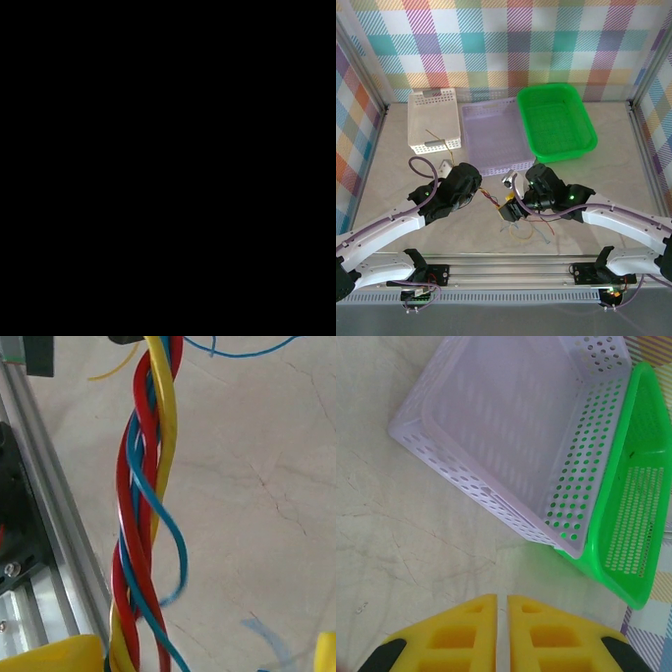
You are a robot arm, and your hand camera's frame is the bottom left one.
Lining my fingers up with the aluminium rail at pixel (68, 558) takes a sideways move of 12.0 cm left.
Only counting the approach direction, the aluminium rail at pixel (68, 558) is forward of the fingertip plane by 21.5 cm.
